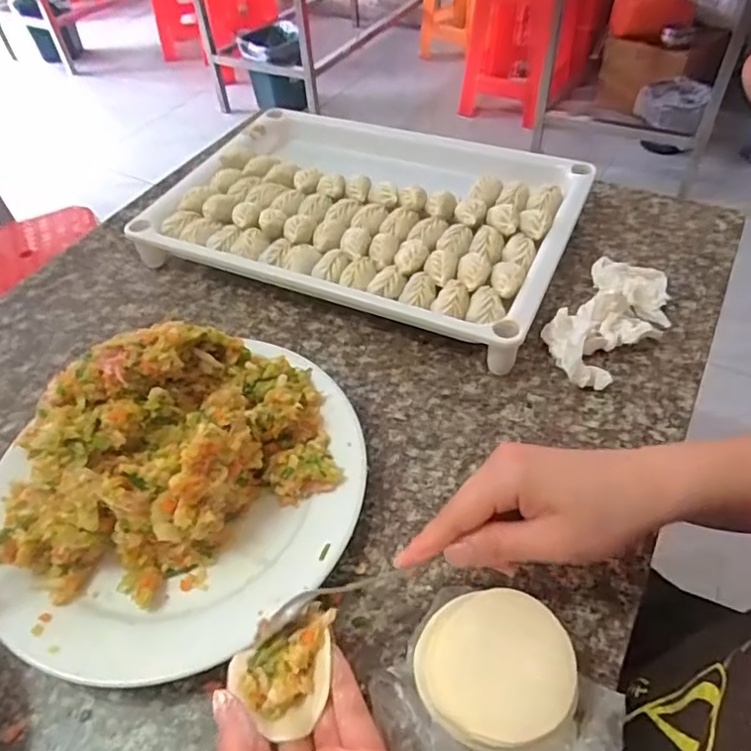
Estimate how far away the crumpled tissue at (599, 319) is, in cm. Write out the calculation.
Edges: (561, 369), (661, 270)
True span ≈ 11.3 cm
Span in the image = √((661 - 561)² + (369 - 270)²) = 141 px
Focal length ≈ 580 px
Distance from the camera = focal length · true span / span in the image = 580 · 11.3 / 141 = 46.5 cm
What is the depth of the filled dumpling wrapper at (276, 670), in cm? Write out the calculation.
Edges: (306, 611), (306, 737)
True span ≈ 6.2 cm
Span in the image = 737 - 611 = 126 px
Distance from the camera = focal length · true span / span in the image = 580 · 6.2 / 126 = 28.5 cm
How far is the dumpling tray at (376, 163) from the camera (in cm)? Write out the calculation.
Edges: (130, 221), (524, 343)
True span ≈ 39.7 cm
Span in the image = √((524 - 130)² + (343 - 221)²) = 412 px
Distance from the camera = focal length · true span / span in the image = 580 · 39.7 / 412 = 55.9 cm
